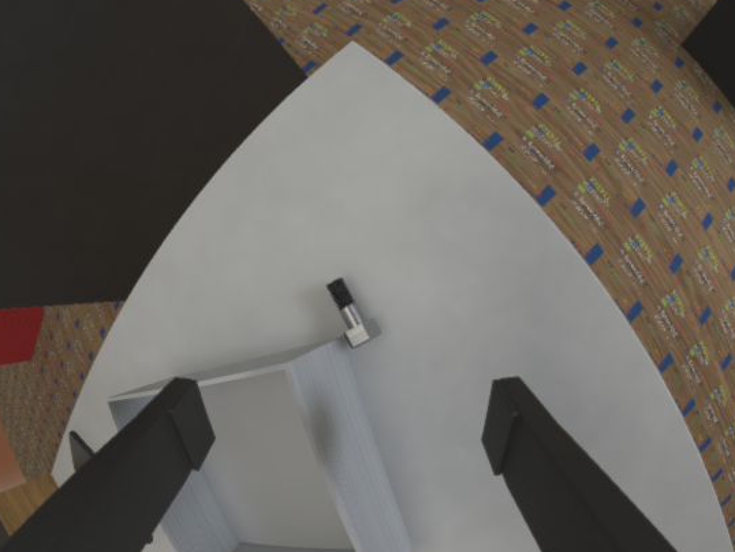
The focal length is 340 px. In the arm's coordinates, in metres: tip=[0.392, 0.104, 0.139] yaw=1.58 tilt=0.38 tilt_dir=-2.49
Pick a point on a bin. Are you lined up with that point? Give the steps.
Bin: at (278, 488)
Going straight down, the gripper lands at: (395, 353)
Offset right in the image: about -0.076 m
Offset up in the image: about -0.093 m
Image right, in the arm's axes = (cos(yaw), sin(yaw)) = (cos(1.58), sin(1.58)) = (-0.009, 1.000)
Image up, in the arm's axes = (-sin(yaw), cos(yaw)) = (-1.000, -0.009)
Move = offset right * image right + offset up * image up = -0.076 * (-0.009, 1.000) + (-0.093) * (-1.000, -0.009) = (0.094, -0.075) m
Goal = tip + move = (0.392, 0.104) + (0.094, -0.075) = (0.486, 0.029) m
Distance to move = sqrt(0.094^2 + (-0.075)^2) = 0.120 m
Lined up (within 0.02 m)? 0.120 >= 0.02, so no
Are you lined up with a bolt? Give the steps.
Bolt: at (353, 314)
Going straight down, the gripper lands at: (395, 353)
Offset right in the image: about -0.018 m
Offset up in the image: about 0.021 m
Image right, in the arm's axes = (cos(yaw), sin(yaw)) = (cos(1.58), sin(1.58)) = (-0.009, 1.000)
Image up, in the arm's axes = (-sin(yaw), cos(yaw)) = (-1.000, -0.009)
Move = offset right * image right + offset up * image up = -0.018 * (-0.009, 1.000) + 0.021 * (-1.000, -0.009) = (-0.021, -0.018) m
Goal = tip + move = (0.392, 0.104) + (-0.021, -0.018) = (0.371, 0.086) m
Distance to move = sqrt((-0.021)^2 + (-0.018)^2) = 0.028 m
Lined up (within 0.02 m)? 0.028 >= 0.02, so no
